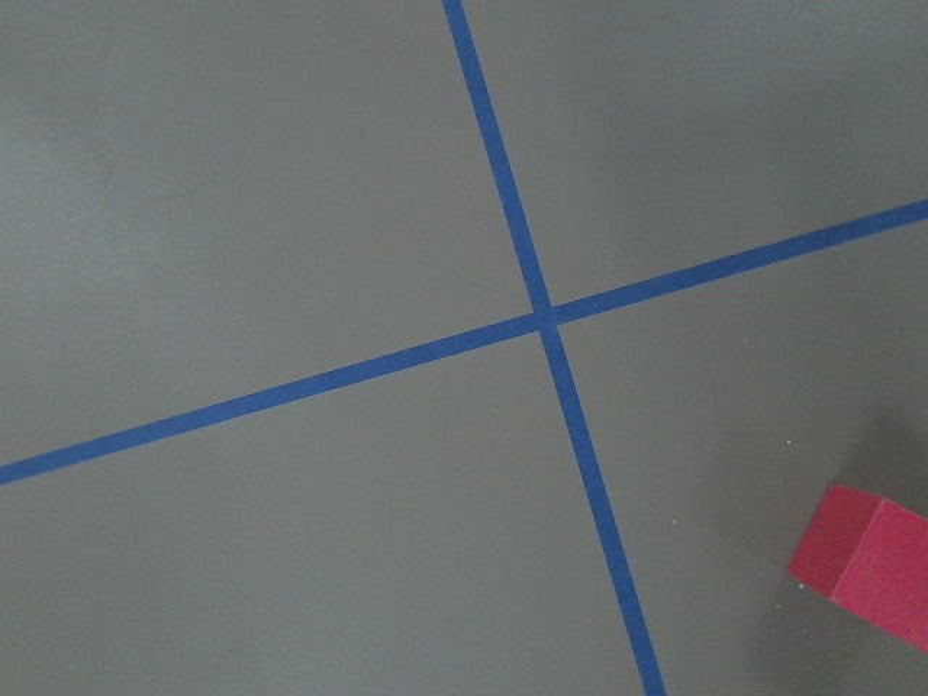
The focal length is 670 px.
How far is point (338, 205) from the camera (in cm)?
36.9
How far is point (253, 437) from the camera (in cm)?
36.5
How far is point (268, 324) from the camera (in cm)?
36.8
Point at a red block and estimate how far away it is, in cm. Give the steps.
Position in the image: (862, 554)
Edges: (855, 612), (907, 509)
Size in the image = √((907 - 855)² + (612 - 509)²) = 115 px
True size ≈ 5.0 cm
Depth = focal length × true size / size in the image = 670 × 5.0 / 115 = 29.1 cm
